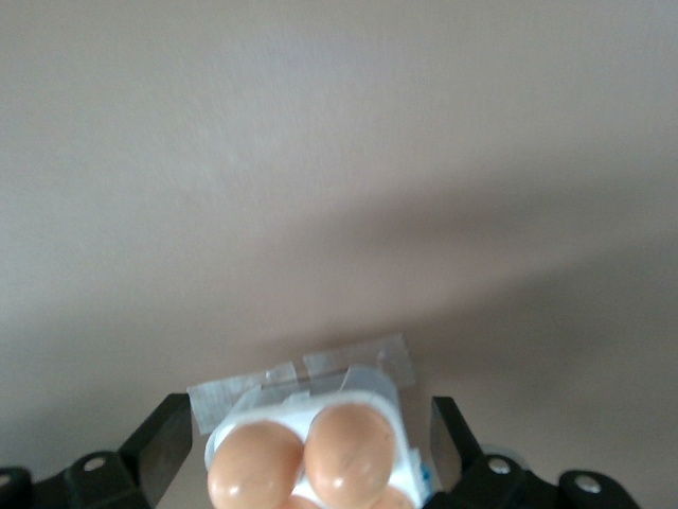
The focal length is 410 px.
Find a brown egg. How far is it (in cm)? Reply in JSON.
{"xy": [350, 453], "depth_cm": 17.7}
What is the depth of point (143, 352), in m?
0.237
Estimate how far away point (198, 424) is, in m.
0.242
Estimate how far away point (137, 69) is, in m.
0.206
